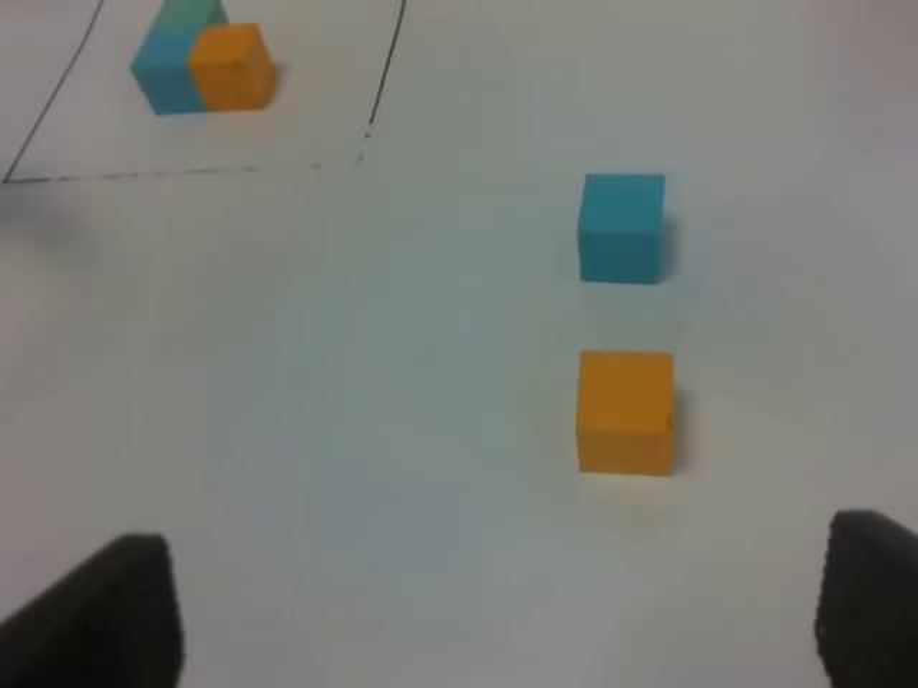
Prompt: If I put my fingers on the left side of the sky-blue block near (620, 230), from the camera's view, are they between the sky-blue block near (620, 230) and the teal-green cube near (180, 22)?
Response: yes

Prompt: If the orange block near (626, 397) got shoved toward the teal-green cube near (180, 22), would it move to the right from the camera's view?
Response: no

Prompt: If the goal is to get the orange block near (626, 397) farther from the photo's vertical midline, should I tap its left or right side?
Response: left

